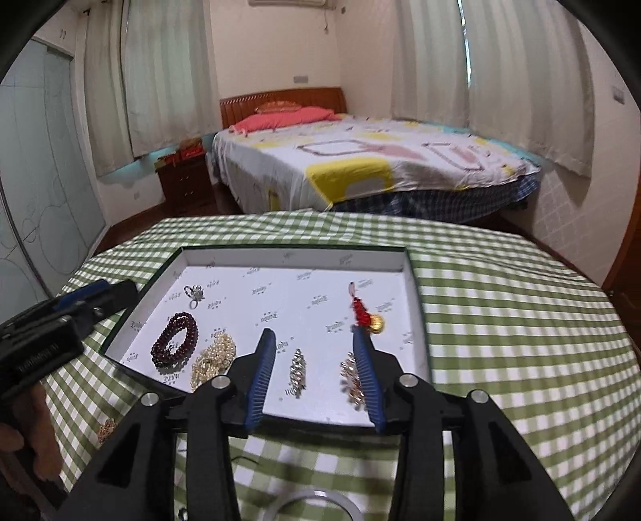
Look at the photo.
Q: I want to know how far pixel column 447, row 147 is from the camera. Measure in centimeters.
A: around 79.6 cm
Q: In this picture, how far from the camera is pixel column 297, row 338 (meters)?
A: around 0.239 m
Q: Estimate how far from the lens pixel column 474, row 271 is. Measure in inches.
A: around 11.1 in
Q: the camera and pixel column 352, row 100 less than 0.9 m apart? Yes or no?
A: no
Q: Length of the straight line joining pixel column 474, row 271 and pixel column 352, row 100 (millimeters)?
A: around 2703 mm
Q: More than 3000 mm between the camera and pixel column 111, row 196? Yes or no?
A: no
